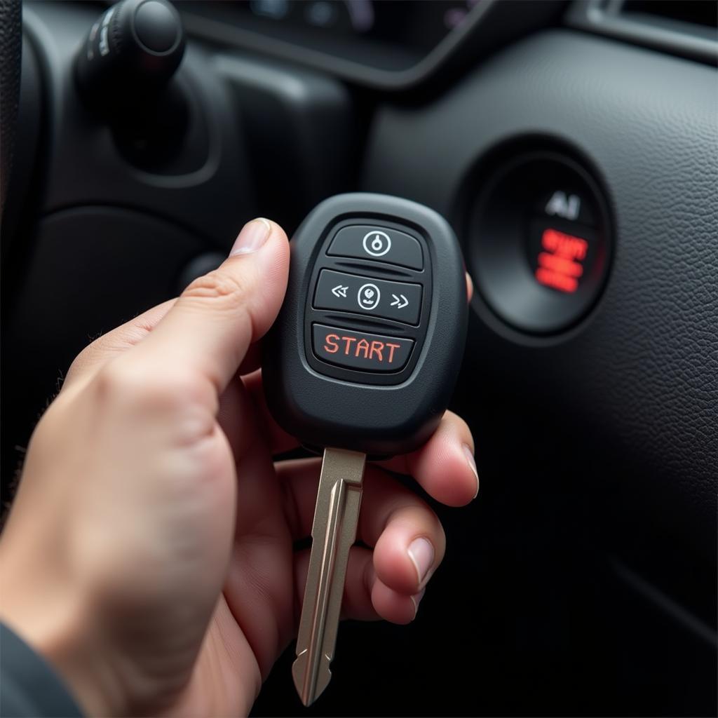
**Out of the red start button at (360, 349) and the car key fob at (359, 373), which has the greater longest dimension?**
car key fob

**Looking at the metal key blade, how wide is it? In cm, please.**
0.7

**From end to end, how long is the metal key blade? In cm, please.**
5.3

